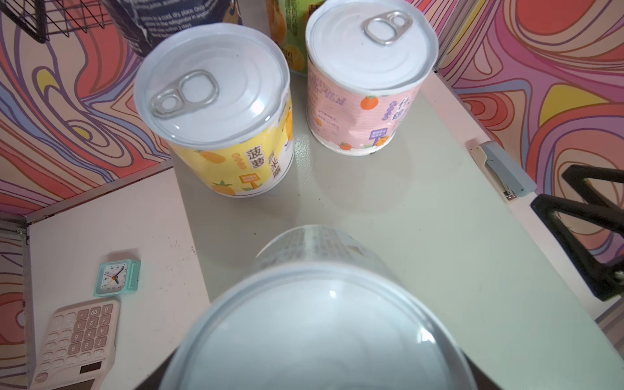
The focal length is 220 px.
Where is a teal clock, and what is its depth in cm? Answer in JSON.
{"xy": [118, 275], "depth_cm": 43.5}
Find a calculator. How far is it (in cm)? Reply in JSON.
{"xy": [76, 354], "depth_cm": 39.0}
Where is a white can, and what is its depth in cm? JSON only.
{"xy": [371, 41], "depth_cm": 12.6}
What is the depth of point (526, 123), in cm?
57.0
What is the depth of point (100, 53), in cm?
34.2
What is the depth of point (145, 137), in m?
0.491
